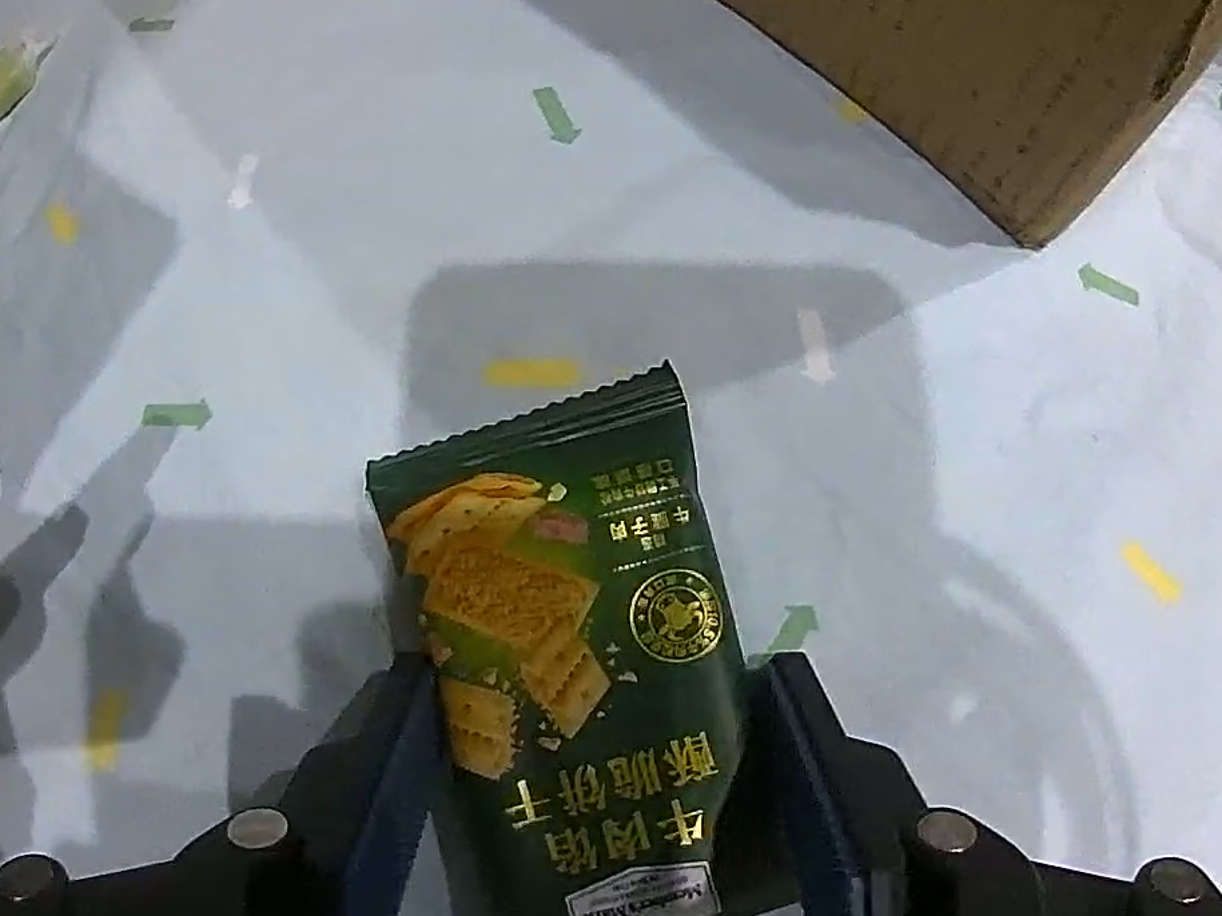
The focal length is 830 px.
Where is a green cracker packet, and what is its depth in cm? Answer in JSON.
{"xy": [605, 815], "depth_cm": 10.6}
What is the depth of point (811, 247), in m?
0.146
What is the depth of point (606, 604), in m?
0.117
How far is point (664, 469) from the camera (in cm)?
12.6
